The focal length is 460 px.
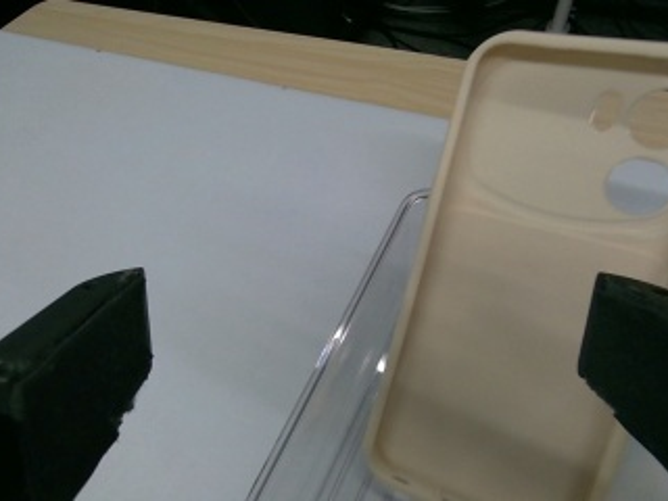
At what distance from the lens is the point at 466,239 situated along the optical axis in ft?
0.548

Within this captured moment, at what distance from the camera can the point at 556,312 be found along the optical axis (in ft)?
0.524

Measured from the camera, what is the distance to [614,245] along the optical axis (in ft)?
0.501

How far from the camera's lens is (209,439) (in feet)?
0.674

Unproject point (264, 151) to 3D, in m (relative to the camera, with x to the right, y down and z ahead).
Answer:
(-0.047, -0.066, 0.300)

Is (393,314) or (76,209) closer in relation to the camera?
(393,314)

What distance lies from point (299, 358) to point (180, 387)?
0.199 ft

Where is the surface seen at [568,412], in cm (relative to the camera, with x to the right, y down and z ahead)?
(8.2, 5.6, 16.0)

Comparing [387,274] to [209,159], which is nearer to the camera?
[387,274]

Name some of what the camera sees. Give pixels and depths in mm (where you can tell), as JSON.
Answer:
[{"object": "beige phone case", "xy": [556, 272], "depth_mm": 159}, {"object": "long clear tray", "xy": [337, 353]}]

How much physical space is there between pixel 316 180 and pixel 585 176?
0.521ft

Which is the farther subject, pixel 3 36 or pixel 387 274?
pixel 3 36

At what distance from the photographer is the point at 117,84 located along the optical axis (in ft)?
1.202

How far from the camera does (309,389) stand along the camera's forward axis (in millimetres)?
211

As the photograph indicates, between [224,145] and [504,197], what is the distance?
20.7 cm

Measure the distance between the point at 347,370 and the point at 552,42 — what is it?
0.507 ft

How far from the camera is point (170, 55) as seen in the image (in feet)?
1.288

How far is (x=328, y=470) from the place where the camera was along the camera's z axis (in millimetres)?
192
